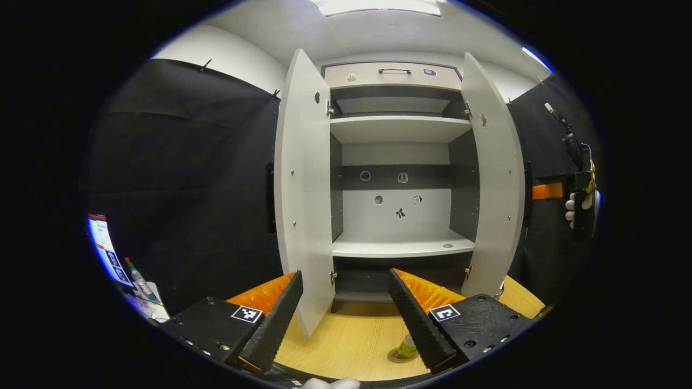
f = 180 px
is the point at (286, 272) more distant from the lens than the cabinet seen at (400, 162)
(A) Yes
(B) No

B

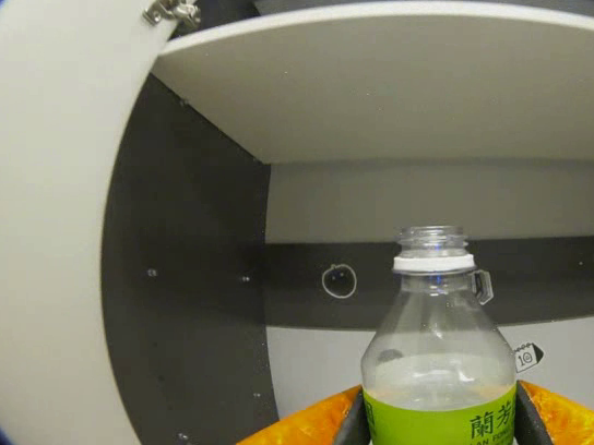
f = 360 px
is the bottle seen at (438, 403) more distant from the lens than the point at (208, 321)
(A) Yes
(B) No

B

